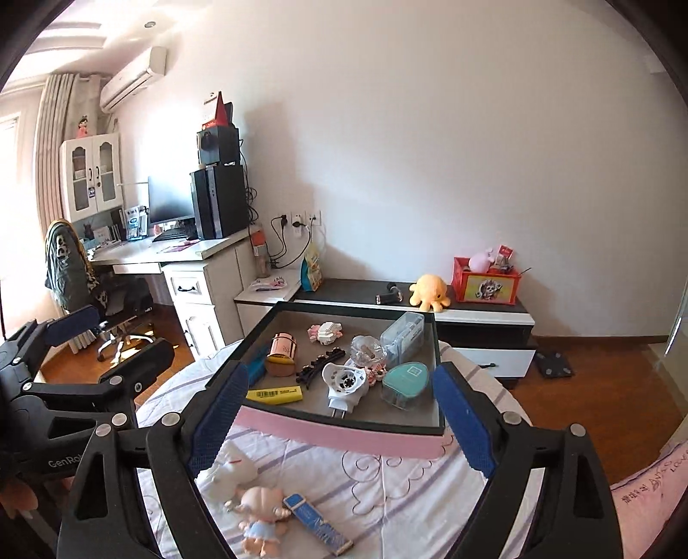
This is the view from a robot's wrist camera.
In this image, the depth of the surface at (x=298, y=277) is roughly 1399 mm.
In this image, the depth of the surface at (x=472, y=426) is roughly 74 mm.
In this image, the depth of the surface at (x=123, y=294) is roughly 1391 mm.
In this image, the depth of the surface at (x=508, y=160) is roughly 1040 mm.
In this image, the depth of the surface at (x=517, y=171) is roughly 1049 mm.
